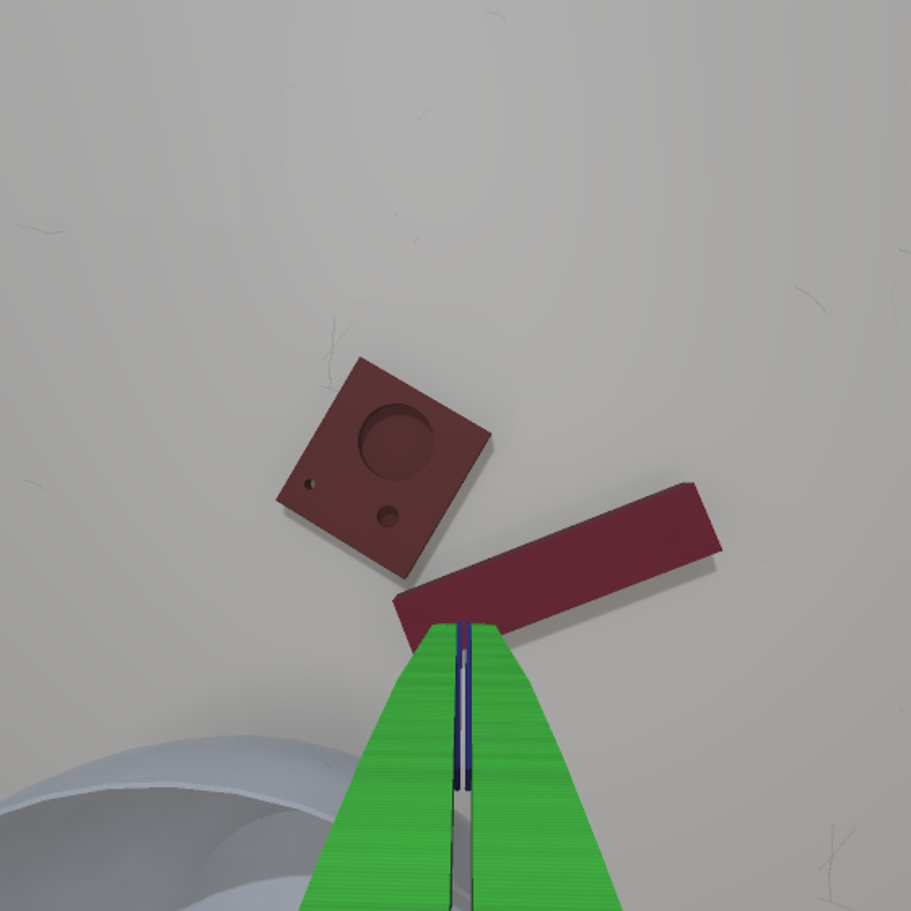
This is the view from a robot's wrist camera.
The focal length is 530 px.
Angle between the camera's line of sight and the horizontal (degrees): 86
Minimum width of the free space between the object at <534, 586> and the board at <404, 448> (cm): 0.5
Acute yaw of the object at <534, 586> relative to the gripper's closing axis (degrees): 22
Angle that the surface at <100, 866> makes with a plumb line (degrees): 49
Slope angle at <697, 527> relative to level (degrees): 0
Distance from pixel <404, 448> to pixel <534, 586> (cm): 7.9
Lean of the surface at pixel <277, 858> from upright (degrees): 90
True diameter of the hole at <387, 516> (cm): 0.9
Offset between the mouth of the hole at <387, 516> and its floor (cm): 0.5
